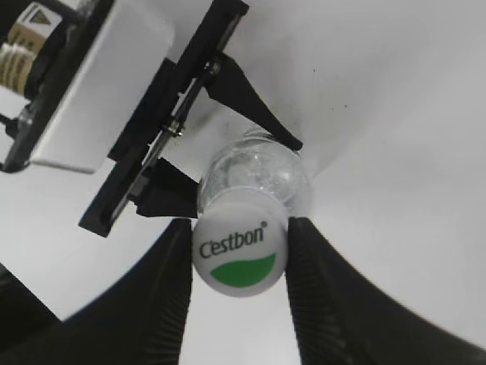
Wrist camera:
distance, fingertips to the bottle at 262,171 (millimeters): 36
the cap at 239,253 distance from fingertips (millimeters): 9
